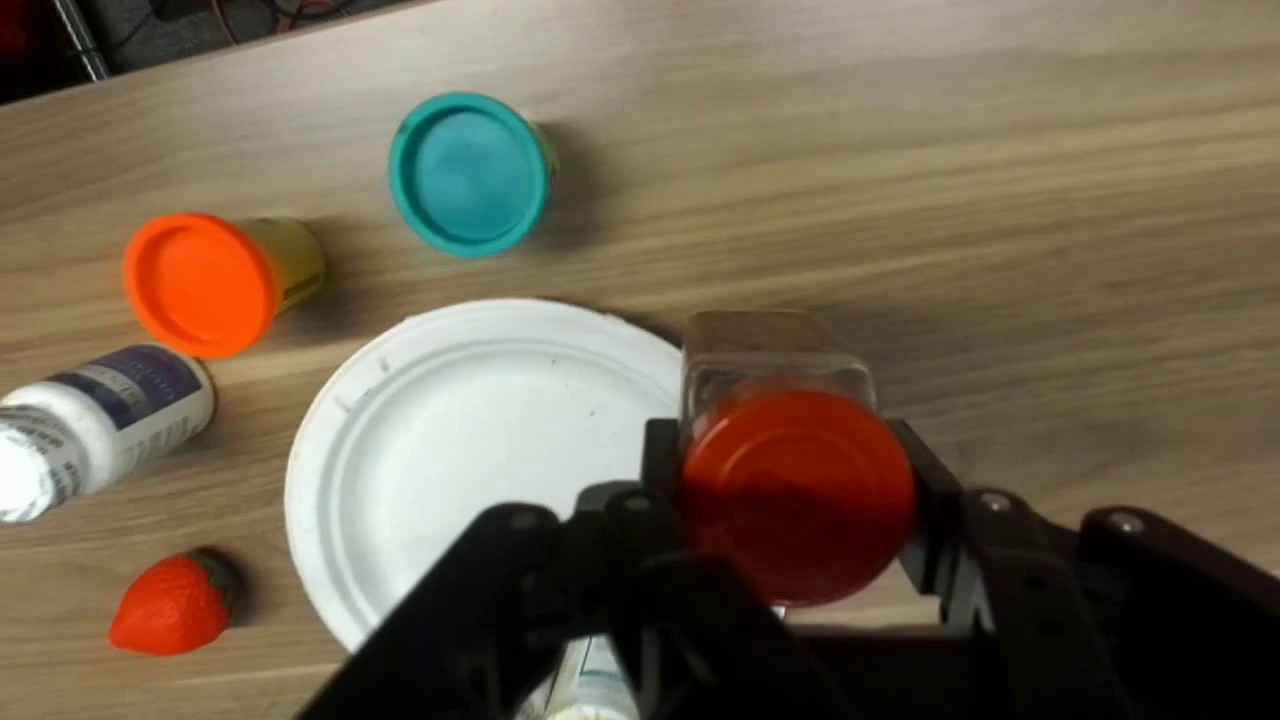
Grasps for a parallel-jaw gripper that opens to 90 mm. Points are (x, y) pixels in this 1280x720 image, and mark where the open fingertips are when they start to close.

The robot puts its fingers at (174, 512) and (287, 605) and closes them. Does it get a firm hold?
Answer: No

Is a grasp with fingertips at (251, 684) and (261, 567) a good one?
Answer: No

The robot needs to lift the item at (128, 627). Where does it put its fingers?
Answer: [[143, 541], [252, 635]]

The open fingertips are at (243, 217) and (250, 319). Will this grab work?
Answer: No

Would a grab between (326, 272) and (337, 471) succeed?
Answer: No

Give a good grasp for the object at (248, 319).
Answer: [[204, 178], [290, 357]]

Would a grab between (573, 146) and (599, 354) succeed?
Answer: No

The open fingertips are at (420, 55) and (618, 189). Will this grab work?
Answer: Yes

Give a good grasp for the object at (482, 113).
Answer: [[461, 63], [522, 270]]

